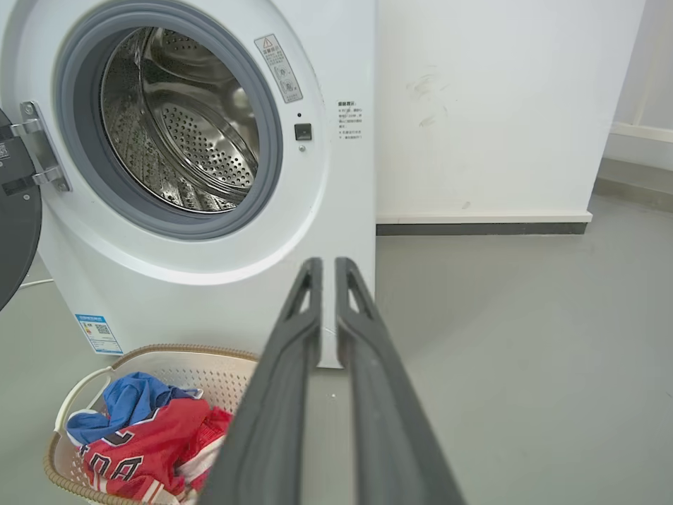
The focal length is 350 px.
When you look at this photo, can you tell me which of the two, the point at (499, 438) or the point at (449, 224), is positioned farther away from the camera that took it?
point at (449, 224)
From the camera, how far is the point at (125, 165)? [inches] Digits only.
24.0
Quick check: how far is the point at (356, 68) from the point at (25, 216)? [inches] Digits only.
20.8
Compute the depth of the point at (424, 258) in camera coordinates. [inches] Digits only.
42.2
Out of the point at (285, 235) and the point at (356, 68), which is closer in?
point at (356, 68)
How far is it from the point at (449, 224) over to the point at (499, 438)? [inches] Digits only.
27.3
